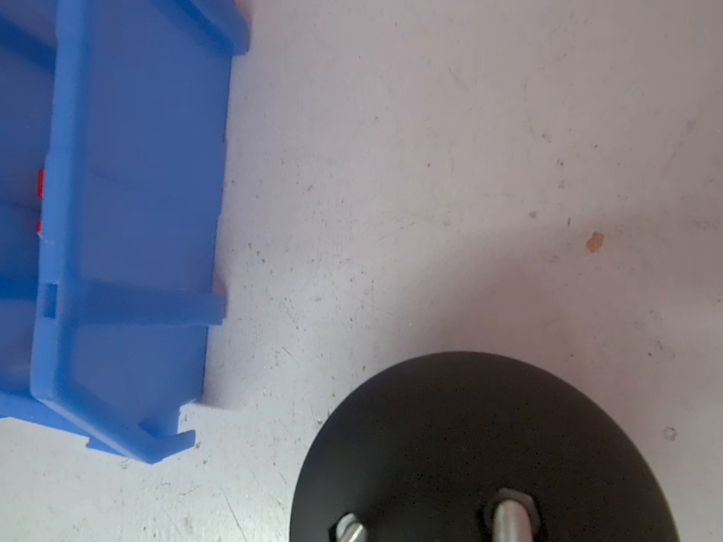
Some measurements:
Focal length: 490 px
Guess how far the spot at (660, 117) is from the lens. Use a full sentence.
Looking through the camera, the spot at (660, 117) is about 8.7in away.

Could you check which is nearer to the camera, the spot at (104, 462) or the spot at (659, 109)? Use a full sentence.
Comparing the spot at (104, 462) with the spot at (659, 109), the nearer to the camera is the spot at (659, 109).

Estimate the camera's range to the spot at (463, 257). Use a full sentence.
From the viewpoint of this photo, the spot at (463, 257) is 9.2in away.

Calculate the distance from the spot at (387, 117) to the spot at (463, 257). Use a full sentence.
The estimated distance from the spot at (463, 257) to the spot at (387, 117) is 2.9in.

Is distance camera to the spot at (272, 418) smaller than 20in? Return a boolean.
True

